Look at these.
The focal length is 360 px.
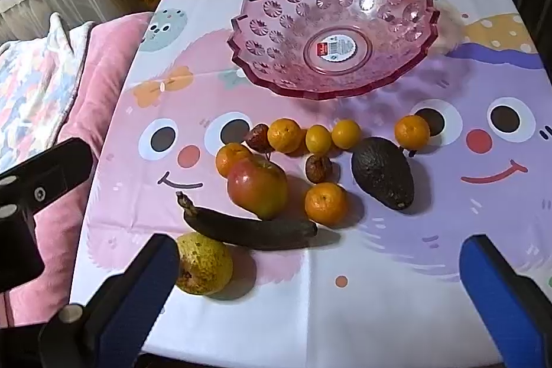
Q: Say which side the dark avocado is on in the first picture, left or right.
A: right
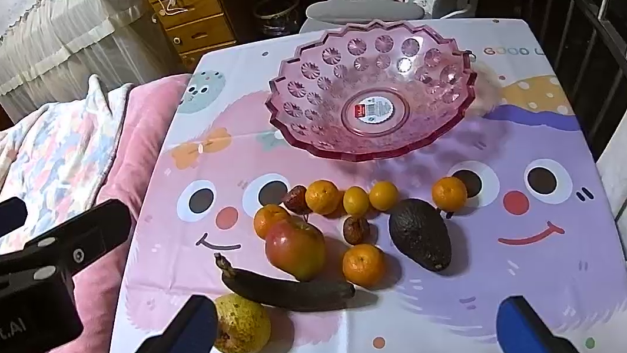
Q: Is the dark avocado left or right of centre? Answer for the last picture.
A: right
